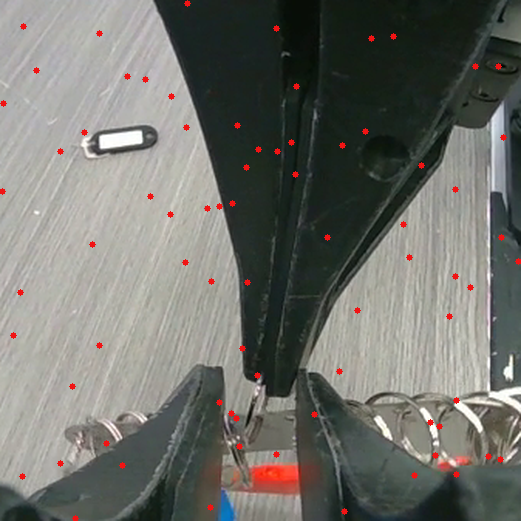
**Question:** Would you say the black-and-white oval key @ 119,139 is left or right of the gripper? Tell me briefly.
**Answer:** Left, as far as I can tell.

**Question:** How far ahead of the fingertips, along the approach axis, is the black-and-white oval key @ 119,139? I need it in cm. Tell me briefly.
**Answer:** Looks like 28.6 centimeters.

